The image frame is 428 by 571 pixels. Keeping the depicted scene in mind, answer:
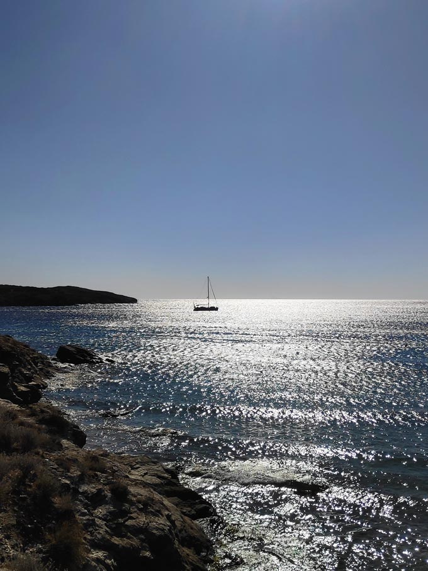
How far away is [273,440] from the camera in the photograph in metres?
25.7

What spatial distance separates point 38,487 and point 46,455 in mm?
2327

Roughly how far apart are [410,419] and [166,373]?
29996mm

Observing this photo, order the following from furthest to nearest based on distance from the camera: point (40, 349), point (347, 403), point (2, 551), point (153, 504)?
point (40, 349), point (347, 403), point (153, 504), point (2, 551)

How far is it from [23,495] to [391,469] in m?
19.6

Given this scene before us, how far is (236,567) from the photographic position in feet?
41.5

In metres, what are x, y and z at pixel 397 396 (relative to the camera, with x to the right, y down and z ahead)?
(19.10, 11.60, 38.34)

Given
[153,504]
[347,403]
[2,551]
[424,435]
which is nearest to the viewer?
[2,551]

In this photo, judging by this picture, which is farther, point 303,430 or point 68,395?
point 68,395

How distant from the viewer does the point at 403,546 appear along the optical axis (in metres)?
14.1

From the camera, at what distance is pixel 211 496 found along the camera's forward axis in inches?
700

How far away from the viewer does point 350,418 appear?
30.9 metres

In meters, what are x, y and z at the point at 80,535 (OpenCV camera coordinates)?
(-3.32, 6.23, 9.19)

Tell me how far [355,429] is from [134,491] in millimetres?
21092

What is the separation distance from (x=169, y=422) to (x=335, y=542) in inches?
684

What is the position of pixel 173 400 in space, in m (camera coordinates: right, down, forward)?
(-3.97, 11.28, 36.06)

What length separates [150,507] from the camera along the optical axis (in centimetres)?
1194

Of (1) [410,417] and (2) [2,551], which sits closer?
(2) [2,551]

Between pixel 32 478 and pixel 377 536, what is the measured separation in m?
13.4

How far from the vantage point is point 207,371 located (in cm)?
5169

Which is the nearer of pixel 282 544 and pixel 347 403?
pixel 282 544

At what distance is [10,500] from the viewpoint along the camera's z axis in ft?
30.0

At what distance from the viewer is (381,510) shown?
16.7 meters
